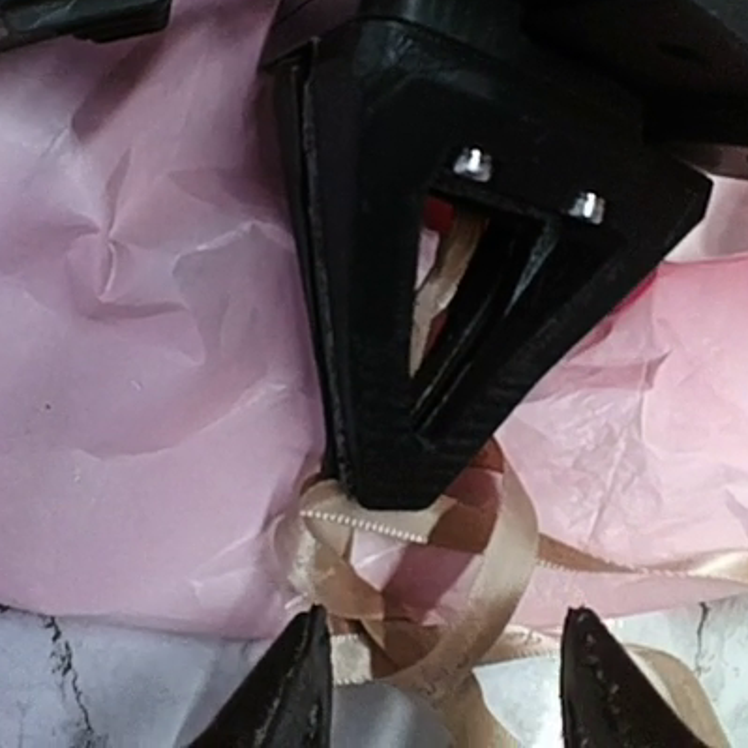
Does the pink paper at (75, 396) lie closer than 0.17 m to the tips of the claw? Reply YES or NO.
YES
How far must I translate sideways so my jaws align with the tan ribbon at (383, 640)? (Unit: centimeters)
Maybe 1.1 cm left.
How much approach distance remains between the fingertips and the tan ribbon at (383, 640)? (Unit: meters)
0.010 m along the approach axis.
